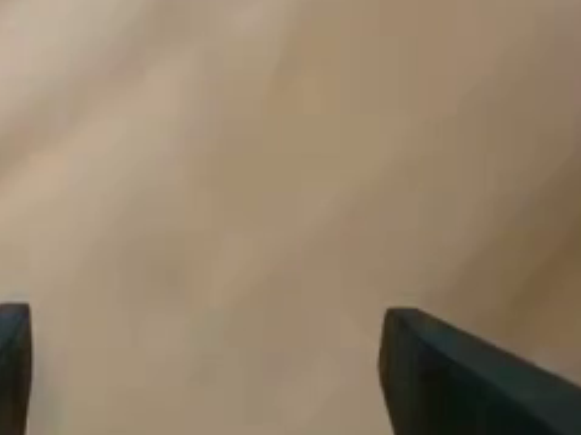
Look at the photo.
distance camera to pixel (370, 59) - 313 millimetres
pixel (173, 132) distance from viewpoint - 294 millimetres
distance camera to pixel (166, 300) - 273 millimetres
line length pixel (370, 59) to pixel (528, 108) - 60 millimetres
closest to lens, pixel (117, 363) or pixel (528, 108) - pixel (117, 363)
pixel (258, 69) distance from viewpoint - 307 millimetres
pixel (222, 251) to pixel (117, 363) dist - 54 millimetres
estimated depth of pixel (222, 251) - 281 millimetres
